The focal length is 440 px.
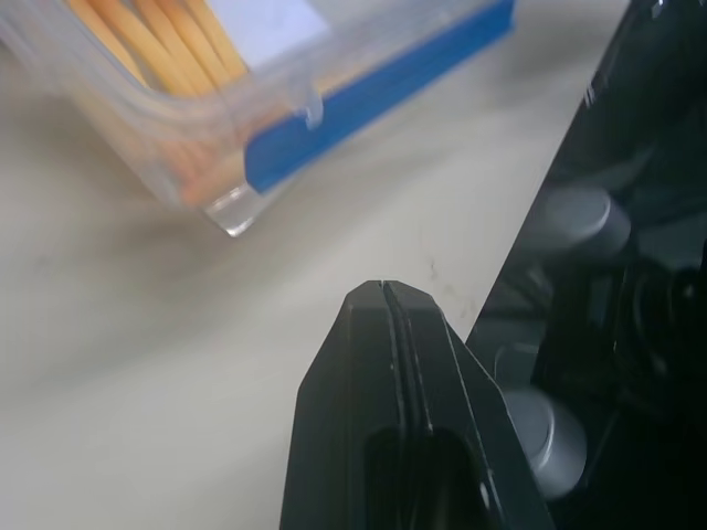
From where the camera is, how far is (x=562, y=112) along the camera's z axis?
25.7cm

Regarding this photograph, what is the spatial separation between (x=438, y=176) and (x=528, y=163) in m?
0.058

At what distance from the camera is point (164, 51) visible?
17.9cm

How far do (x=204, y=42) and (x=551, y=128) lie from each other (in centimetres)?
19.0

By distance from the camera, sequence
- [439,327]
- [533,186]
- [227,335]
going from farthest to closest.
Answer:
[533,186] → [227,335] → [439,327]

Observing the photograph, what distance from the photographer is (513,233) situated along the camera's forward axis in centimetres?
21.8

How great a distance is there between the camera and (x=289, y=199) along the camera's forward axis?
0.186 metres

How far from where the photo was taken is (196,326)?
0.537 ft

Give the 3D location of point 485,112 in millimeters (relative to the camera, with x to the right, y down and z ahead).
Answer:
(71, -84, 234)

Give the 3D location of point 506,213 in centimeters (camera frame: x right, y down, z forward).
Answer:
(7.8, -2.7, 22.0)

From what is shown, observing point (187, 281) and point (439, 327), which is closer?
point (439, 327)

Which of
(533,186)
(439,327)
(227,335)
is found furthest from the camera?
(533,186)

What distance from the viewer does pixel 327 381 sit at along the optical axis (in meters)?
0.066

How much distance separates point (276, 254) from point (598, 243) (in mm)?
441

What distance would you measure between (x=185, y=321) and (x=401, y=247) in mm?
96

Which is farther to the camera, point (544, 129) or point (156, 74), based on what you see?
point (544, 129)

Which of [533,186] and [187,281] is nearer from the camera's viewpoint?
[187,281]

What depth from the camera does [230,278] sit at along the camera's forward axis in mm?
171

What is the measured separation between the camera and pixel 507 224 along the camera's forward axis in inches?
8.61

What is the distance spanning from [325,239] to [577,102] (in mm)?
190

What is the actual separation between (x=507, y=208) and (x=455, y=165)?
0.114 feet

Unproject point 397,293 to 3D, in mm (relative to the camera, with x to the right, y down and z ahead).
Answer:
(8, 5, 83)

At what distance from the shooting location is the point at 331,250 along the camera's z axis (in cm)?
18.7
